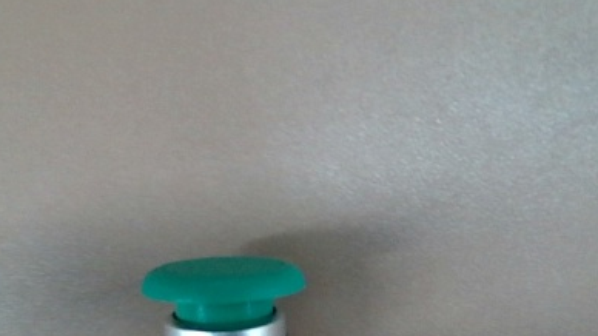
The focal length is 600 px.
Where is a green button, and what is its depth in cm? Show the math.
Pixel: (227, 292)
Endpoints: (152, 298), (302, 287)
Size in pixels = sqrt((302 - 152)^2 + (298 - 287)^2) = 150 px
True size ≈ 3.6 cm
Distance = focal length * true size / size in pixels = 600 * 3.6 / 150 = 14.4 cm
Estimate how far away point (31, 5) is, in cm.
17.2
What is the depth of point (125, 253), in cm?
17.5
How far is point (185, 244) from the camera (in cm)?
17.3
